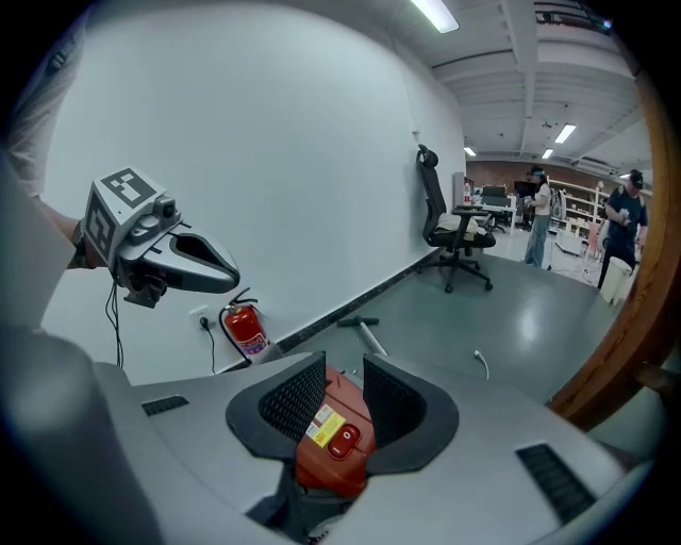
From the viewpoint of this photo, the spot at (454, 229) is 102 centimetres away.
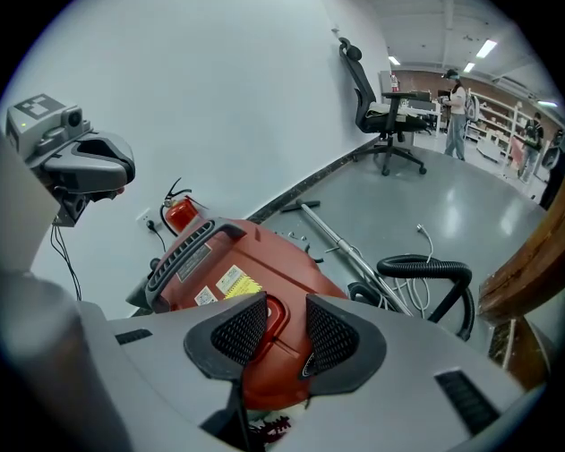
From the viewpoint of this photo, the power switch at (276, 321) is 10 centimetres away.
